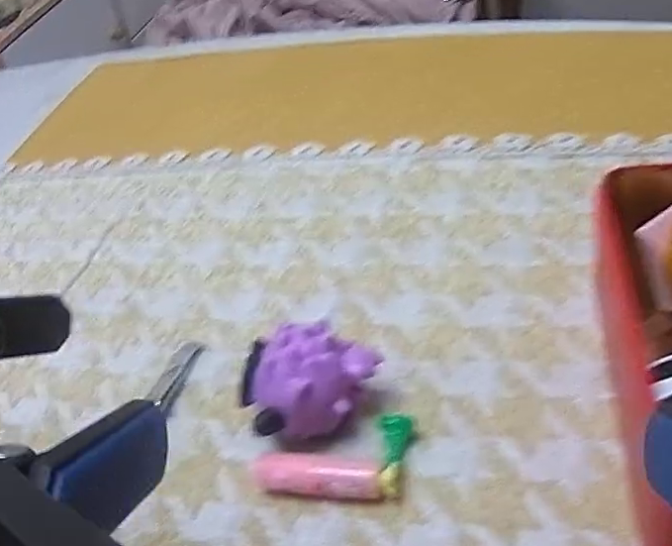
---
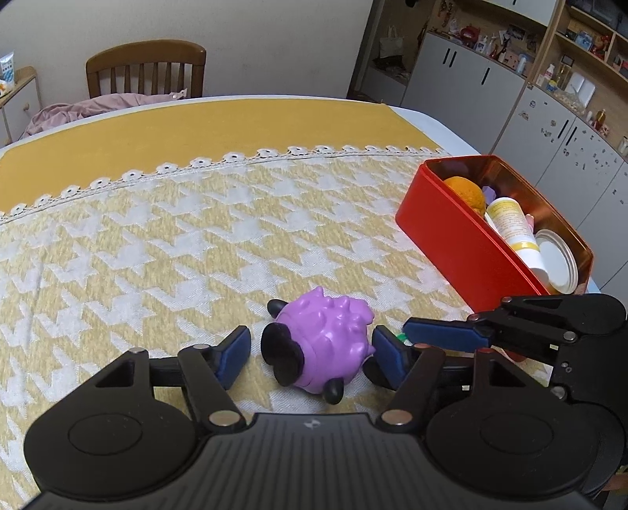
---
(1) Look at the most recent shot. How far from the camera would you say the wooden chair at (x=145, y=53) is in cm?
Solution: 63.9 cm.
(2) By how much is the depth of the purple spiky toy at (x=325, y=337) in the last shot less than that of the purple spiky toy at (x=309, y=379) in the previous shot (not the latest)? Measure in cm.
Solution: 17.3 cm.
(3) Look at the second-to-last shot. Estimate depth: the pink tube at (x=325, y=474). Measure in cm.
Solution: 29.6 cm.
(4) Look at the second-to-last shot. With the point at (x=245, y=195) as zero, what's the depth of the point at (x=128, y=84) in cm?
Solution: 17.7 cm.
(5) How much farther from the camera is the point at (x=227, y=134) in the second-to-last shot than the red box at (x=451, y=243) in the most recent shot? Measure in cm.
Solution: 33.1 cm.
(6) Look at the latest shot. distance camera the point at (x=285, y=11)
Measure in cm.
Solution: 78.5 cm.
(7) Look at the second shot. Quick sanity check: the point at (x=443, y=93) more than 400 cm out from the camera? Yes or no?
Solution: No.
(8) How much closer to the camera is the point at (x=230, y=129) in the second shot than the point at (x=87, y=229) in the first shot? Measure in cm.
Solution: 17.4 cm.
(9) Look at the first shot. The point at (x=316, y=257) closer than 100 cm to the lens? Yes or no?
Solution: Yes.
